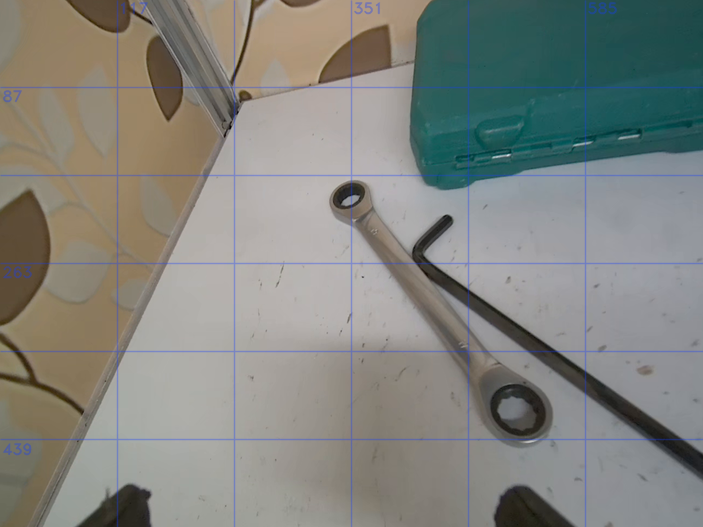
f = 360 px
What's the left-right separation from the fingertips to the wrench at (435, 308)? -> 7cm right.
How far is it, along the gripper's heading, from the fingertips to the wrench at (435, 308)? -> 15cm.
